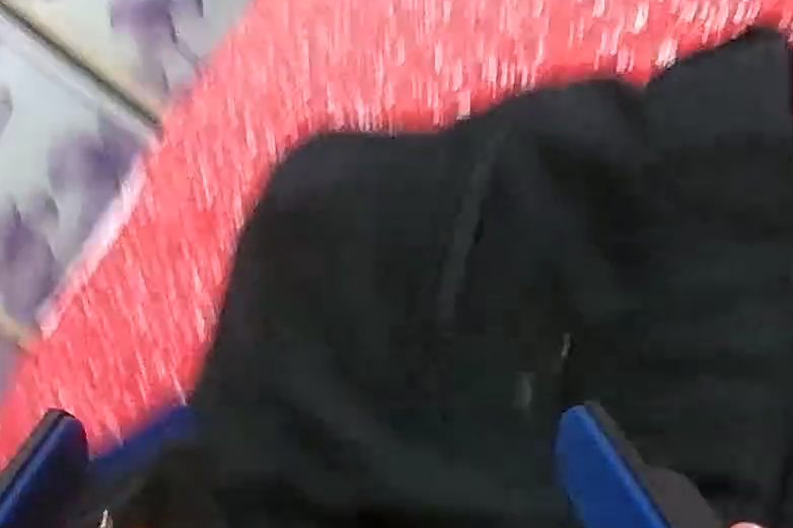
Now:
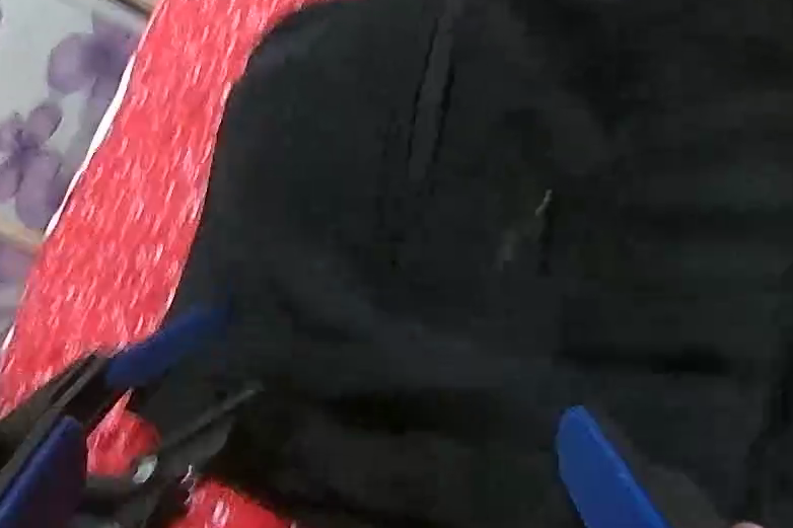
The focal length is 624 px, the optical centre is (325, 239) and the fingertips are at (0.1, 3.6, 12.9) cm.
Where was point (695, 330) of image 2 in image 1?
[696, 459]
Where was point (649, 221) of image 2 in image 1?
[659, 367]
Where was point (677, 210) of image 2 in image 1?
[686, 355]
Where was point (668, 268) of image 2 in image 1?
[675, 406]
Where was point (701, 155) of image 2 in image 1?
[710, 309]
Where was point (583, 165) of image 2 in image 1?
[599, 314]
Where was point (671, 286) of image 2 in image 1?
[677, 421]
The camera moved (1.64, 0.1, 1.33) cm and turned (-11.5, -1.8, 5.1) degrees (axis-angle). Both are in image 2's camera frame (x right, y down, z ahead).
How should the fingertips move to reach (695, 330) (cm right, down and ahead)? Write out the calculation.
Same point in image 1: (696, 459)
Lens distortion: too large to triangulate
Depth by eye ≈ 11.4 cm
Right of the camera ≈ 7.8 cm
Down from the camera ≈ 1.9 cm
From the fingertips = (right, down, depth) - fingertips = (7.8, 1.9, 11.4) - (0.1, 3.6, 12.9) = (7.7, -1.7, -1.5) cm
Between the fingers? no
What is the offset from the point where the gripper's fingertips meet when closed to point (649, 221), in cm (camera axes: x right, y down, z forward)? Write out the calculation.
Same point in image 1: (659, 367)
Lens distortion: too large to triangulate
Depth by eye ≈ 12.9 cm
Right of the camera ≈ 7.4 cm
Down from the camera ≈ -0.4 cm
From the fingertips = (right, down, depth) - fingertips = (7.4, -0.4, 12.9) - (0.1, 3.6, 12.9) = (7.3, -4.0, 0.0) cm
Between the fingers? no
